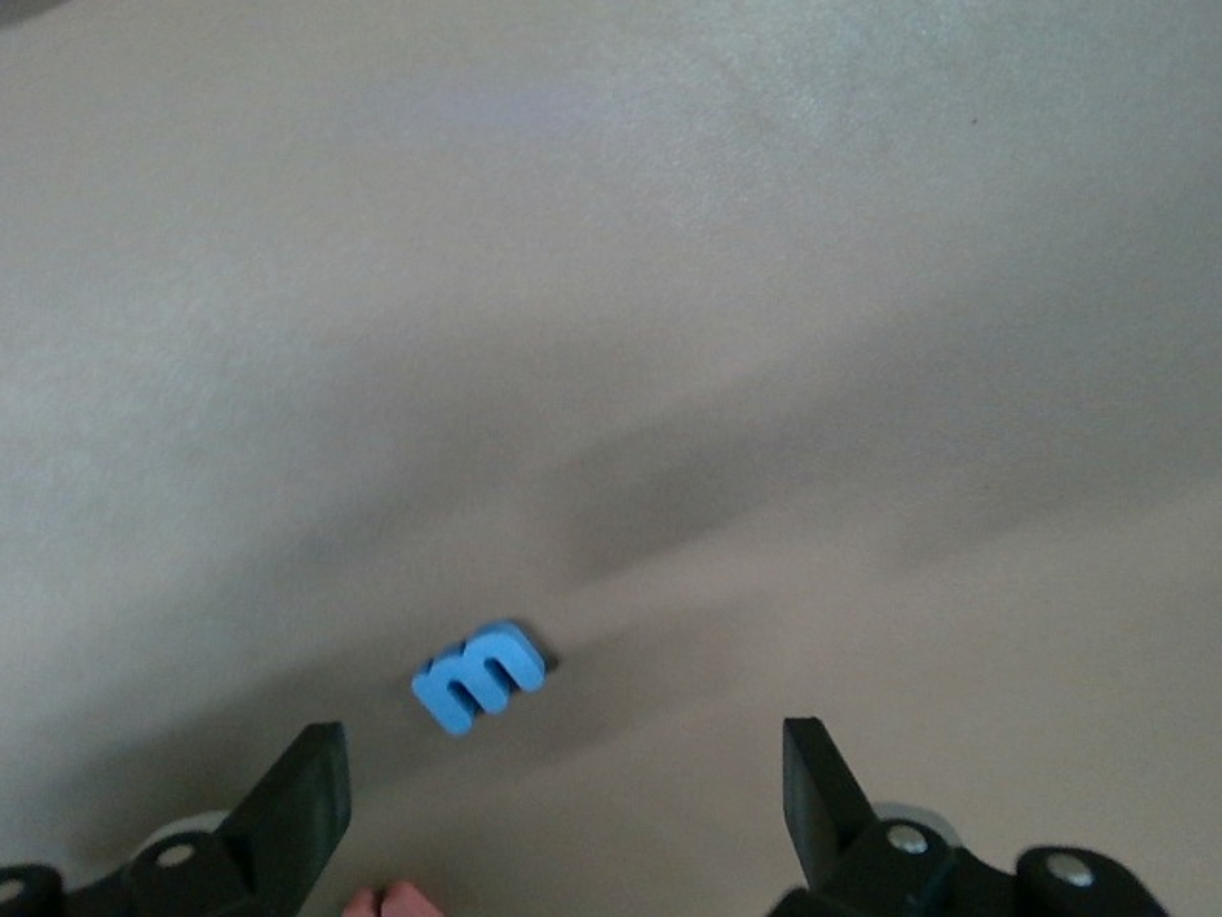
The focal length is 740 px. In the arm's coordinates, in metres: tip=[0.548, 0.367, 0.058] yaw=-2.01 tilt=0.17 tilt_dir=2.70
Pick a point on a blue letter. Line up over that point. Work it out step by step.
Blue letter: pixel (499, 660)
Where the gripper would land: (577, 600)
Gap right in the picture: about -0.023 m
Gap up in the picture: about -0.015 m
Picture right, in the arm's axes = (cos(yaw), sin(yaw)) = (cos(-2.01), sin(-2.01)) = (-0.425, -0.905)
Picture up, in the arm's axes = (-sin(yaw), cos(yaw)) = (0.905, -0.425)
Move = gap right * picture right + gap up * picture up = -0.023 * (-0.425, -0.905) + (-0.015) * (0.905, -0.425) = (-0.004, 0.027) m
Goal = tip + move = (0.548, 0.367) + (-0.004, 0.027) = (0.544, 0.394) m
Length of the move = sqrt((-0.004)^2 + 0.027^2) = 0.027 m
Lined up already (within 0.02 m)? 0.027 >= 0.02, so no
